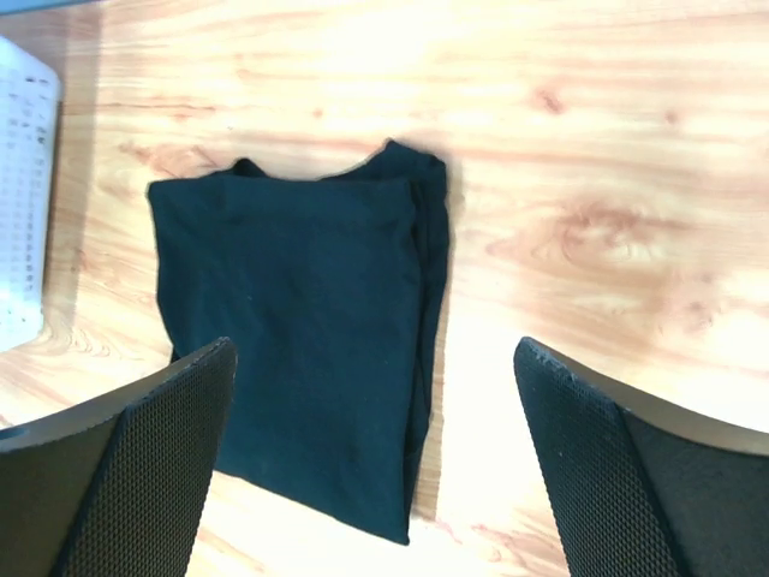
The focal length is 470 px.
Measure the sideways offset of the black cloth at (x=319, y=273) from the jaws. Use centimetres. Tell me briefly.

Should be 3.6 centimeters to the left.

Robot, how far forward along the approach axis is the black cloth from your fingertips? Use centimetres. Tell me briefly.

Something like 10.9 centimeters.

